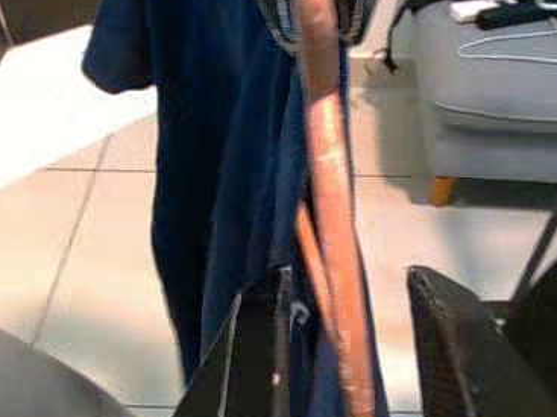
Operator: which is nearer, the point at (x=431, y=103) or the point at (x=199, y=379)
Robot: the point at (x=199, y=379)
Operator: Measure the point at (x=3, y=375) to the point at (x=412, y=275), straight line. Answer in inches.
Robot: about 12.9 inches
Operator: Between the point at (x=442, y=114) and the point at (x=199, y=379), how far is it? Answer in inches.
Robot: about 37.8 inches
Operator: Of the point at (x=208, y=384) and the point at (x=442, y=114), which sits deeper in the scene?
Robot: the point at (x=442, y=114)
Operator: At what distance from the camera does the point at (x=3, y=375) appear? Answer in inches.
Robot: about 14.4 inches
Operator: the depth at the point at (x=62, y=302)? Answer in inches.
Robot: about 41.3 inches
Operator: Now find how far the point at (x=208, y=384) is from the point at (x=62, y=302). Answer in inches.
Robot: about 40.9 inches
